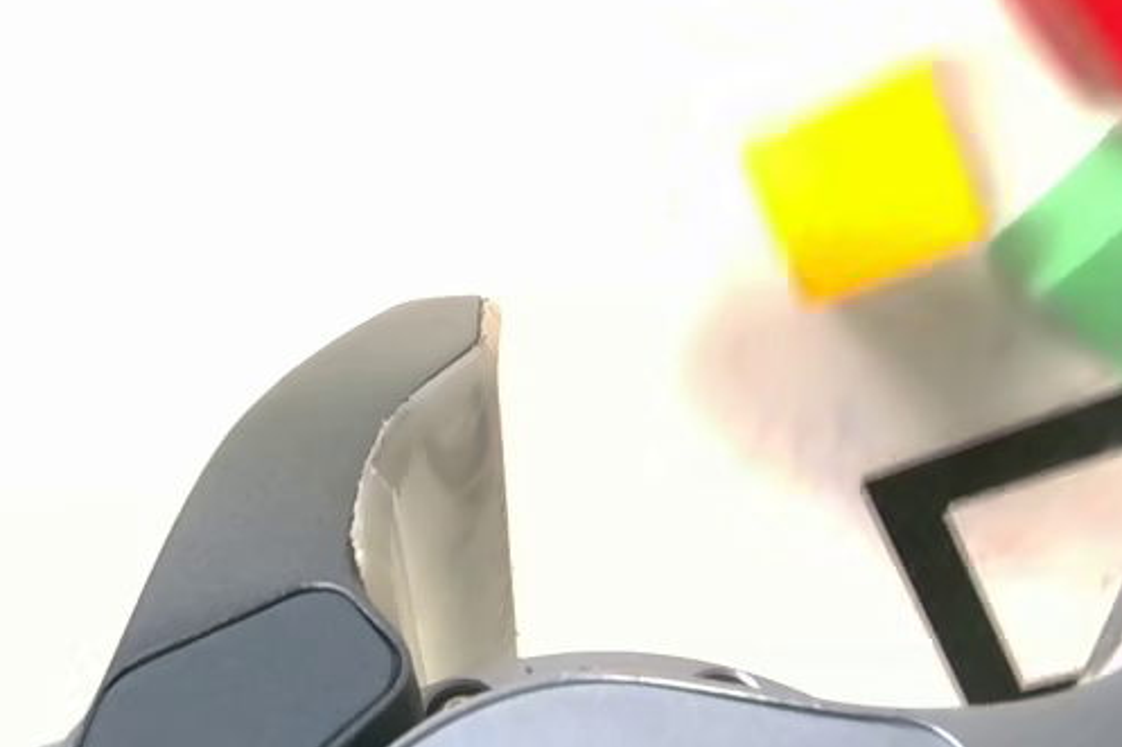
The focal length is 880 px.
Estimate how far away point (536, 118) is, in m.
0.23
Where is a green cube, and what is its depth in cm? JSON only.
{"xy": [1114, 251], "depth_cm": 18.0}
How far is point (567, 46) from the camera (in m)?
0.22
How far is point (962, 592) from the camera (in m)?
0.26
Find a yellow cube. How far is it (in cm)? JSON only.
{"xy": [868, 192], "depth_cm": 19.5}
